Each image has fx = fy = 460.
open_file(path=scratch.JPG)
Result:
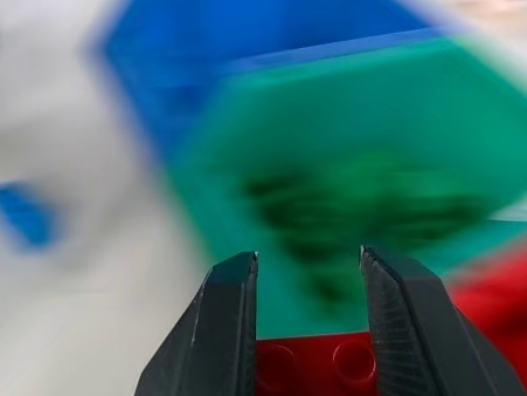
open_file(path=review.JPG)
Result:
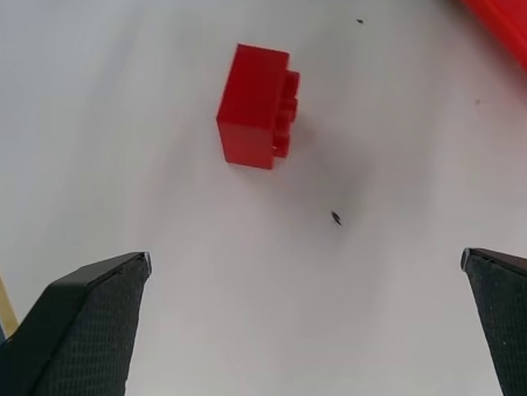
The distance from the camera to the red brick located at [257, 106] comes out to 6.2 inches.
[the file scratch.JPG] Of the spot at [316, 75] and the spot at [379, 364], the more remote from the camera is the spot at [316, 75].
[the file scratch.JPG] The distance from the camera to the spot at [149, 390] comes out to 2.4 inches.
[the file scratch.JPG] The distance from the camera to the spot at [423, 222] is 9.2 inches.
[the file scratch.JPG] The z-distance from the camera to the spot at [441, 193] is 9.7 inches.
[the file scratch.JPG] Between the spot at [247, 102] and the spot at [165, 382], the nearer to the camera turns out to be the spot at [165, 382].
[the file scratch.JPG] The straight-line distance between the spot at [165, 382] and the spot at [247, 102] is 6.1 inches.
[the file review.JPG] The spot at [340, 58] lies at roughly 8.0 inches from the camera.
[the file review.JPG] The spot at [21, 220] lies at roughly 7.1 inches from the camera.
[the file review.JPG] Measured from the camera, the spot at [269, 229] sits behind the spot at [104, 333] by 3.9 inches.
